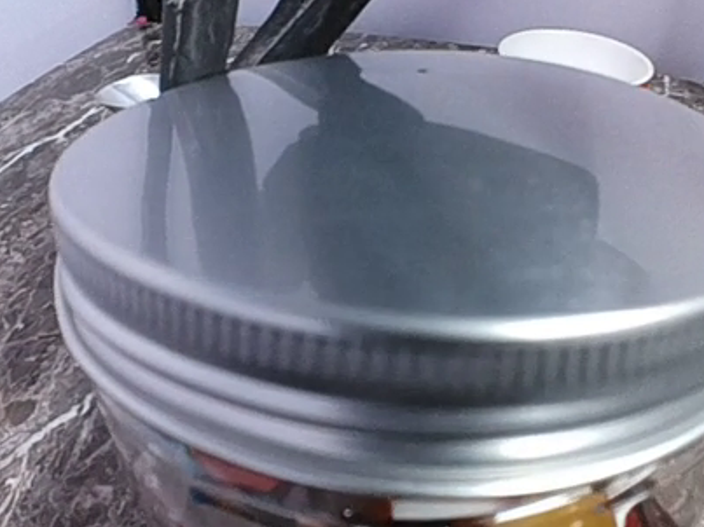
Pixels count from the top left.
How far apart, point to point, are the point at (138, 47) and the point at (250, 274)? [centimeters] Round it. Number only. 67
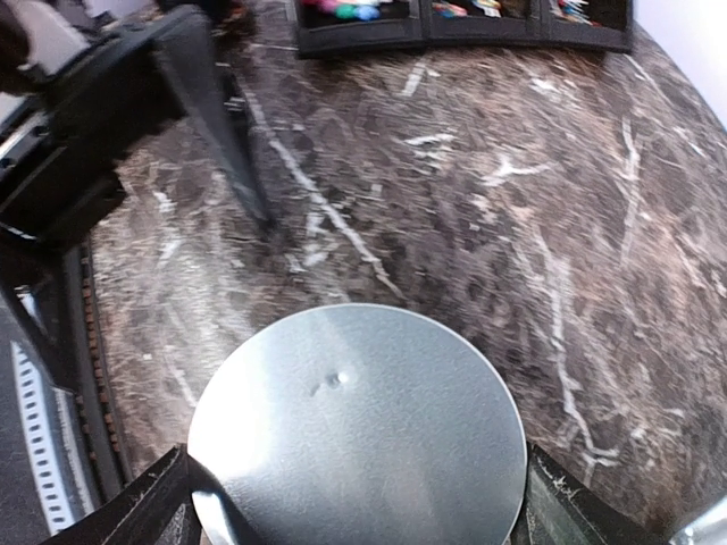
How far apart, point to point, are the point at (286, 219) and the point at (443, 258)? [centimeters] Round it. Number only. 12
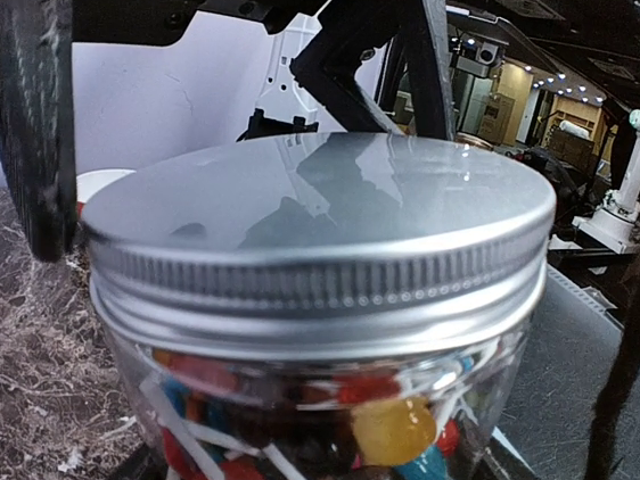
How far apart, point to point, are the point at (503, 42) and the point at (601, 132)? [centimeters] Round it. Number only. 423
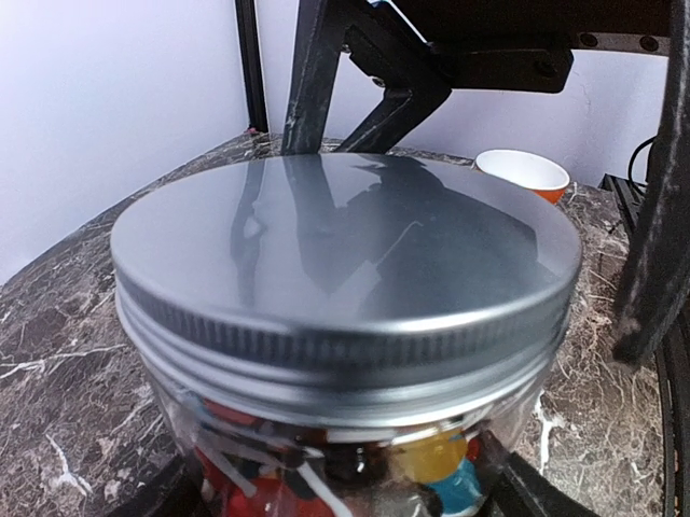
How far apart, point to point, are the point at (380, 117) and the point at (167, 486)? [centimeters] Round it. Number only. 13
